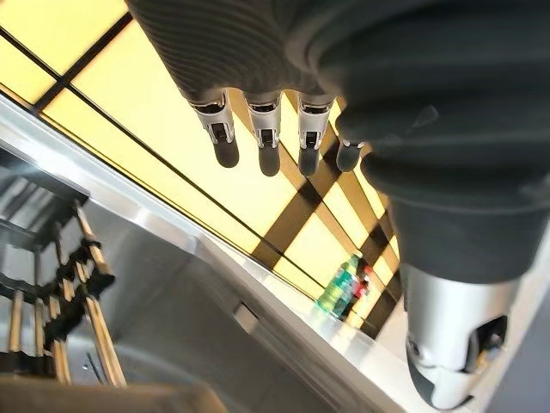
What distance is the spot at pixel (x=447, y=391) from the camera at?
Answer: 100mm
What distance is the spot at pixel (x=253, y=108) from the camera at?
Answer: 143mm
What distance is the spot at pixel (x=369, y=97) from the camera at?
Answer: 60mm
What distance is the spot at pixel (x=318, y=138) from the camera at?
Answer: 165mm
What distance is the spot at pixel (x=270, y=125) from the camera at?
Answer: 156mm
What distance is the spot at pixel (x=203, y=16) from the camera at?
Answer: 64mm
